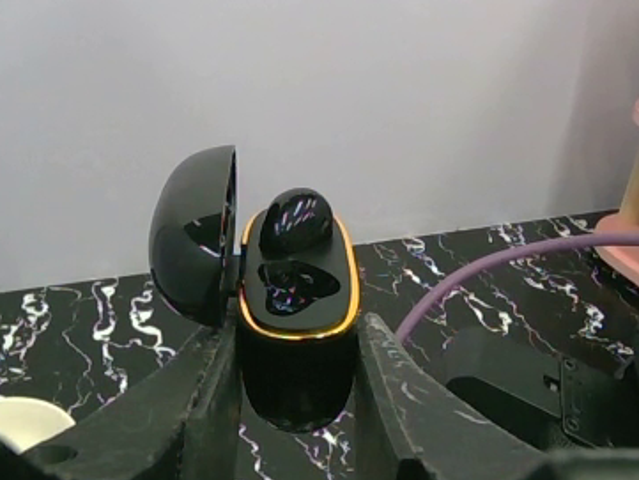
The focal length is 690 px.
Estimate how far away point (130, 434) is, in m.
0.081
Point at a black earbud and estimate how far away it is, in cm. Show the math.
Position in the image: (300, 216)
Edges: (262, 222), (331, 222)
Size in the image = 331 − 262 = 69 px
True size ≈ 1.5 cm
Distance from the camera = focal length × true size ÷ size in the image = 690 × 1.5 ÷ 69 = 15.0 cm
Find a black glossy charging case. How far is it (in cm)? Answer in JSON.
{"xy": [296, 312], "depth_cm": 12.7}
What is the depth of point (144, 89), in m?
0.676
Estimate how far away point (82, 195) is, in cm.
71.0
